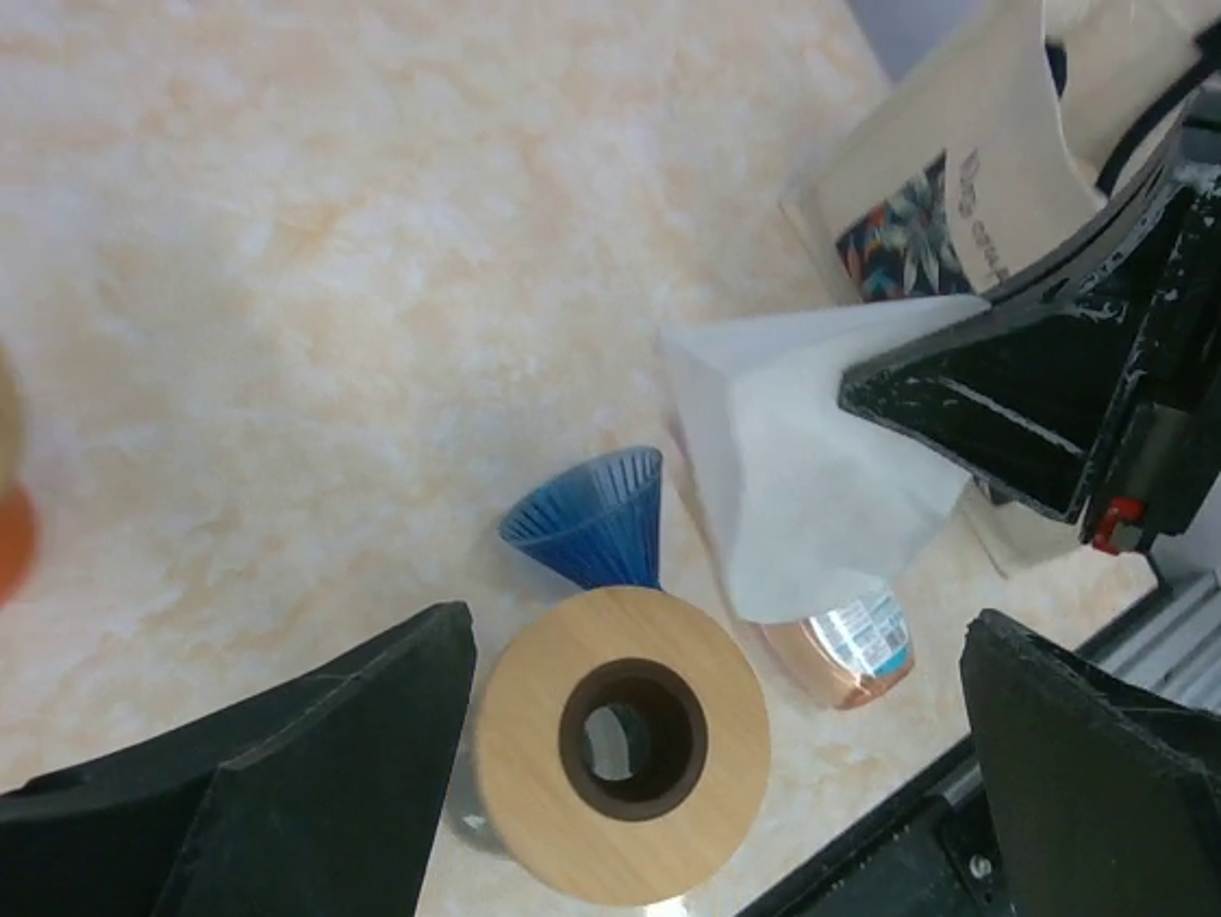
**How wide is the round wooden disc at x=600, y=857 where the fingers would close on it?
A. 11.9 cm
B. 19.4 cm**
A

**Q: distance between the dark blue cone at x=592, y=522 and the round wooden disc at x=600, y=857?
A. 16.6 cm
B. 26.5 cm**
A

